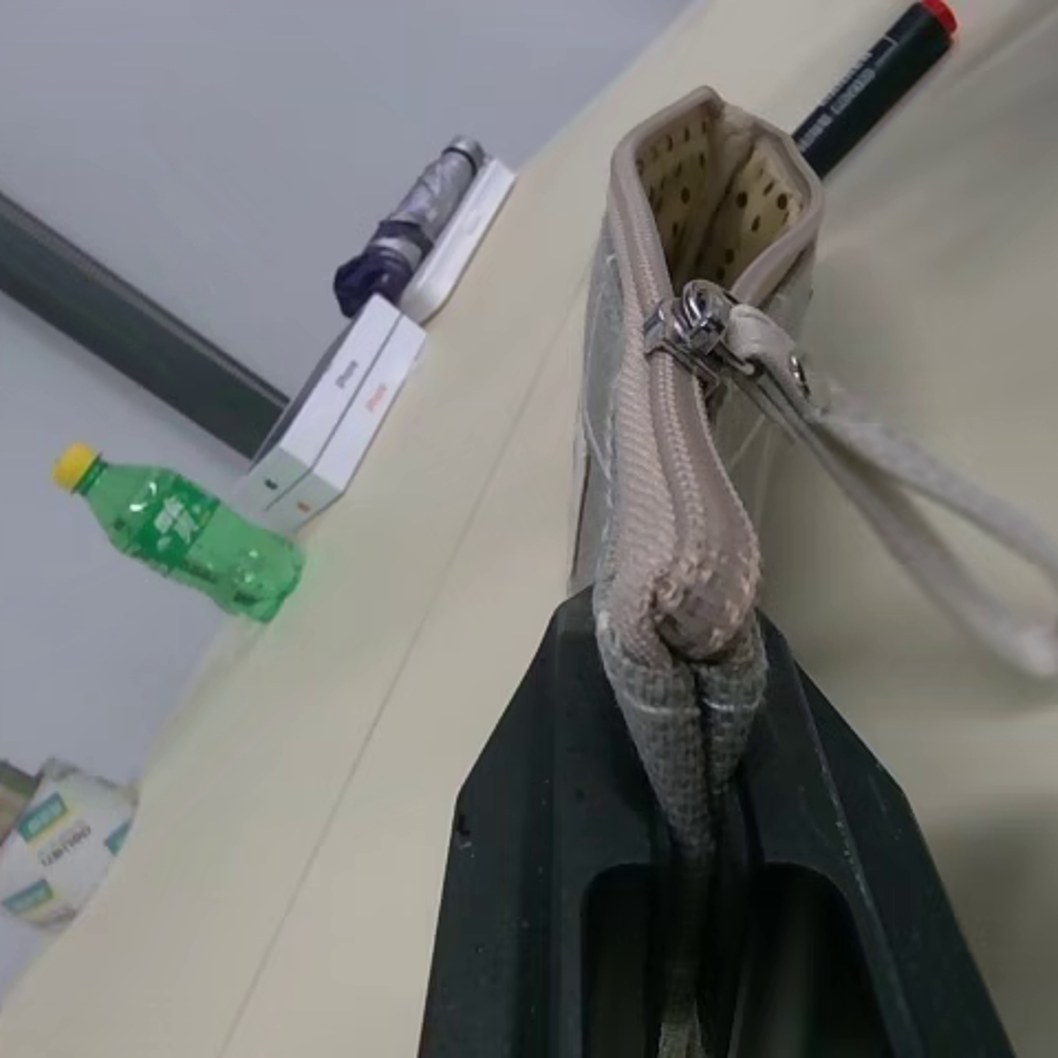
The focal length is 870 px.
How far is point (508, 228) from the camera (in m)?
0.69
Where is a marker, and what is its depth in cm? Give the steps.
Position in the image: (915, 42)
Edge pixels: (857, 64), (897, 103)
Size in the image = √((897 - 857)² + (103 - 64)²) = 56 px
Physical size ≈ 1.8 cm
Depth = focal length · physical size / size in the image = 870 · 1.8 / 56 = 28.0 cm
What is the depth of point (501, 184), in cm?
76.2
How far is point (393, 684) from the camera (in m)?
0.32
